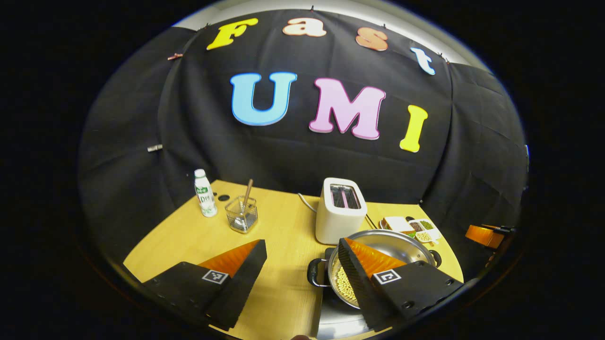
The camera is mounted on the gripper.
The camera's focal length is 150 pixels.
Along the camera's viewing axis, point (222, 217) is 19 in out.
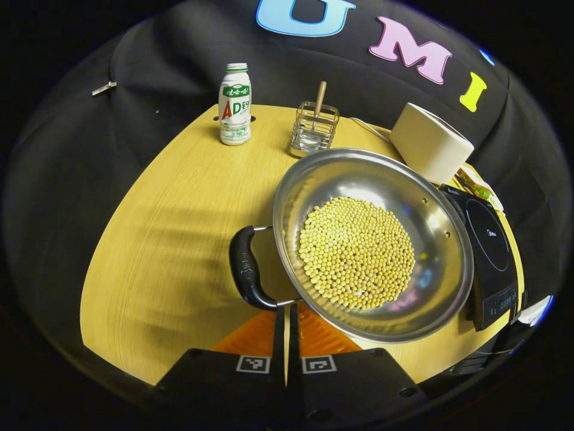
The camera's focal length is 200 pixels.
Along the camera's viewing axis, point (452, 171) is 13 in out.
